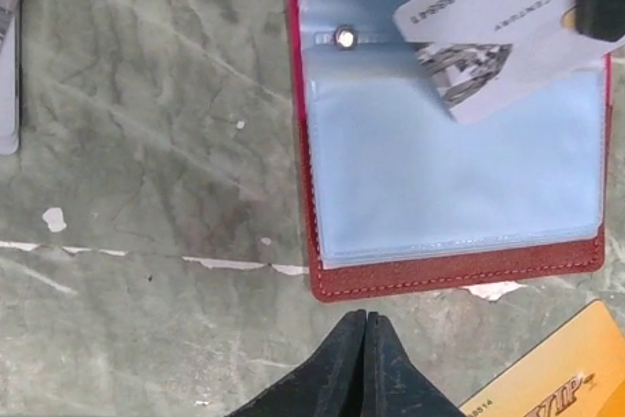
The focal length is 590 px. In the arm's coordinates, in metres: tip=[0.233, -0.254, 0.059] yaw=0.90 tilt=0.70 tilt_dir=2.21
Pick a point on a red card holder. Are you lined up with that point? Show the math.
Red card holder: pixel (369, 280)
Spot straight below the gripper: (343, 283)
Offset right in the image: about 0.008 m
Offset up in the image: about 0.000 m
Image right, in the arm's axes = (cos(yaw), sin(yaw)) = (cos(0.90), sin(0.90)) = (0.622, 0.783)
Image up, in the arm's axes = (-sin(yaw), cos(yaw)) = (-0.783, 0.622)
Move = offset right * image right + offset up * image up = 0.008 * (0.622, 0.783) + 0.000 * (-0.783, 0.622) = (0.005, 0.006) m
Target = tip + move = (0.233, -0.254) + (0.005, 0.006) = (0.238, -0.248) m
Length of the move = sqrt(0.005^2 + 0.006^2) = 0.008 m
Lined up (within 0.02 m)? 0.008 < 0.02, so yes
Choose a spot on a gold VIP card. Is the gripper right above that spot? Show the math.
Gold VIP card: pixel (575, 387)
Spot straight below the gripper: (343, 283)
Offset right in the image: about 0.091 m
Offset up in the image: about -0.049 m
Image right, in the arm's axes = (cos(yaw), sin(yaw)) = (cos(0.90), sin(0.90)) = (0.622, 0.783)
Image up, in the arm's axes = (-sin(yaw), cos(yaw)) = (-0.783, 0.622)
Move = offset right * image right + offset up * image up = 0.091 * (0.622, 0.783) + (-0.049) * (-0.783, 0.622) = (0.095, 0.041) m
Target = tip + move = (0.233, -0.254) + (0.095, 0.041) = (0.328, -0.213) m
Length of the move = sqrt(0.095^2 + 0.041^2) = 0.103 m
Lined up (within 0.02 m)? 0.103 >= 0.02, so no
